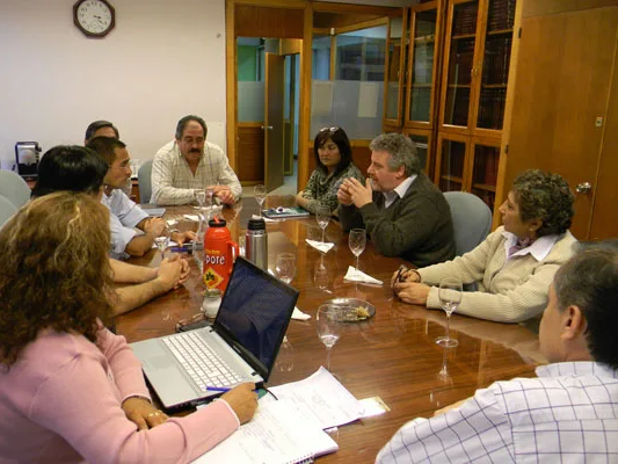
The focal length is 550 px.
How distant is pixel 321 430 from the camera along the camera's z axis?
1.11m

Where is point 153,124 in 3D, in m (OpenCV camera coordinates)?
(-1.41, -0.97, 4.92)

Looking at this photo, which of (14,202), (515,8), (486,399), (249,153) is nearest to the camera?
(486,399)

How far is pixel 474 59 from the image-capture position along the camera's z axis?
458cm

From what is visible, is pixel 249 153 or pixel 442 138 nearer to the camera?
pixel 442 138

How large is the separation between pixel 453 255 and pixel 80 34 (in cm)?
371

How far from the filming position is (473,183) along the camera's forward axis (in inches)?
188

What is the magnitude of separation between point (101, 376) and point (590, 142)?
343 cm

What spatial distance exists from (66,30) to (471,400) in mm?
4682

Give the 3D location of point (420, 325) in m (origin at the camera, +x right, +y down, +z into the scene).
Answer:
(0.34, 0.29, 1.68)

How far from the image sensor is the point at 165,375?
1.29 meters

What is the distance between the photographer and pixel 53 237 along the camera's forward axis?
3.27 feet

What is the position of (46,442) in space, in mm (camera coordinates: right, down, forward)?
(-470, 378, 975)

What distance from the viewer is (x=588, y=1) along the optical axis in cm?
349

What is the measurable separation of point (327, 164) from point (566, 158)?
5.34 ft

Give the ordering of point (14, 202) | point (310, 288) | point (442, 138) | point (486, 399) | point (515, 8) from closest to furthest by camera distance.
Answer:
point (486, 399) < point (310, 288) < point (14, 202) < point (515, 8) < point (442, 138)

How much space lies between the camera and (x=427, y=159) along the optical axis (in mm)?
5325

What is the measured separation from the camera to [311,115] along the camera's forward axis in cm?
558

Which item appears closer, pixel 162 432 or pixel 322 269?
pixel 162 432

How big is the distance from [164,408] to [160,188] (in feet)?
8.16

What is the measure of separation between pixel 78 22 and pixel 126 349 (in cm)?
407

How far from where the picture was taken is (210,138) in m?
5.10

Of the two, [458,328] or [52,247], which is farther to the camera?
[458,328]
